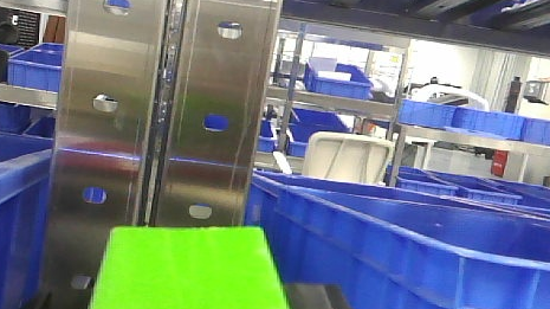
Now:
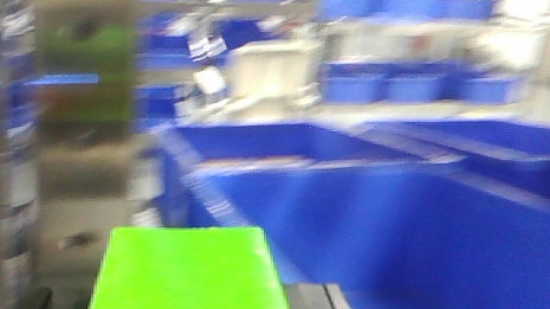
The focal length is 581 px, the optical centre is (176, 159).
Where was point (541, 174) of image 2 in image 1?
out of view
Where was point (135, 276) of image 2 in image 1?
on the gripper
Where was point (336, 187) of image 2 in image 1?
[416, 229]
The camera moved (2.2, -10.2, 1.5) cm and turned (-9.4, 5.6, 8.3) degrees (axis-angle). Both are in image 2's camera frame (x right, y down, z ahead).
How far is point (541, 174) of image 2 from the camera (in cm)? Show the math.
Match in image 1: out of view, so can't triangulate
Depth ~ 78.6 cm
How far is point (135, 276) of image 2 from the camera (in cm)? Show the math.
Match in image 1: it moves with the camera, so can't triangulate
Depth ~ 10.1 cm
